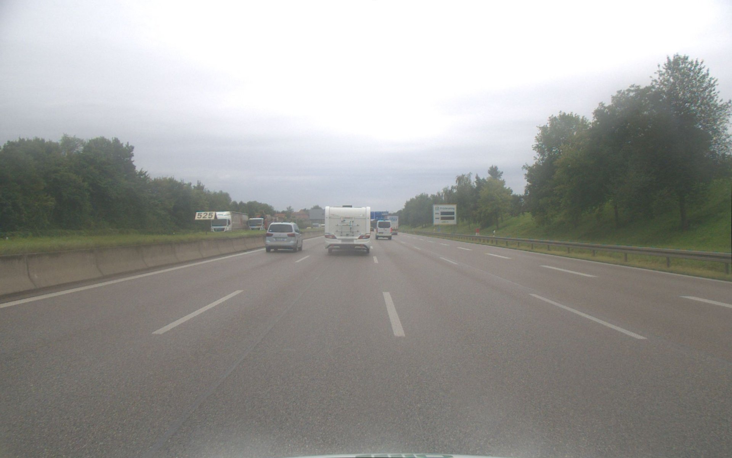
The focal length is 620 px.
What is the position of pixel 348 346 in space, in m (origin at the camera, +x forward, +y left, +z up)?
(7.88, 0.30, -1.48)

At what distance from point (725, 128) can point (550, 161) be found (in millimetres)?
27743

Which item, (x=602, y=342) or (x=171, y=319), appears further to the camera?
(x=171, y=319)

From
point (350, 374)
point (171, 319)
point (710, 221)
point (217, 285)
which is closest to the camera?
point (350, 374)

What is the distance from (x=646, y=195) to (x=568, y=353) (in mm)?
42407

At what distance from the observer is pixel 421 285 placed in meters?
16.4

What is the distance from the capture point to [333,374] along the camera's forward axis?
6.46m

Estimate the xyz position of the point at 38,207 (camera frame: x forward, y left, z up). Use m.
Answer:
(70.53, 38.24, 1.90)

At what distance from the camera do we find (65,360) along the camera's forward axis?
6.82 meters

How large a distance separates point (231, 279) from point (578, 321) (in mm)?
10298

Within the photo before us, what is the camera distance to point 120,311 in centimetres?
1080

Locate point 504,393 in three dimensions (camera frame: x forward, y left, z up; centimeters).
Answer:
(577, -125, -150)

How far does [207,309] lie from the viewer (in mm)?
11206

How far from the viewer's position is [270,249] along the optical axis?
34.8 meters

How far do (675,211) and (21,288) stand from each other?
5368 centimetres

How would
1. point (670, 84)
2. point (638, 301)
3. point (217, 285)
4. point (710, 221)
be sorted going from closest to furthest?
point (638, 301) < point (217, 285) < point (710, 221) < point (670, 84)

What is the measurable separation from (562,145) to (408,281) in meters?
48.3

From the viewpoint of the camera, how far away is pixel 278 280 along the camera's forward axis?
676 inches

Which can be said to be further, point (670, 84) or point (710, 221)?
point (670, 84)

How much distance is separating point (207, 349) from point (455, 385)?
3.30 metres

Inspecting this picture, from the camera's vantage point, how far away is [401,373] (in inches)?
257

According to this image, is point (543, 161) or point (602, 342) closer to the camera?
point (602, 342)

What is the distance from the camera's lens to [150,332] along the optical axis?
8.68 metres
